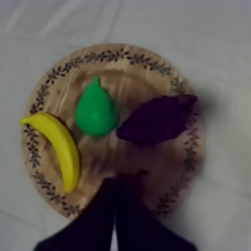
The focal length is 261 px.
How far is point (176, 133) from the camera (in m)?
0.356
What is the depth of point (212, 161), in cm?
39.2
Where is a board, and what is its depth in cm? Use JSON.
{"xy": [113, 63], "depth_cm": 42.5}
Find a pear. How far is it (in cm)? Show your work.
Position in the image: (96, 109)
Opposite edges: (82, 93), (107, 133)
Span in the image = √((107 - 82)² + (133 - 93)²) = 47 px
Actual span ≈ 7.3 cm
Distance from the camera = focal length × actual span / span in the image = 261 × 7.3 / 47 = 40.5 cm
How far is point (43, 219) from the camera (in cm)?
42.4
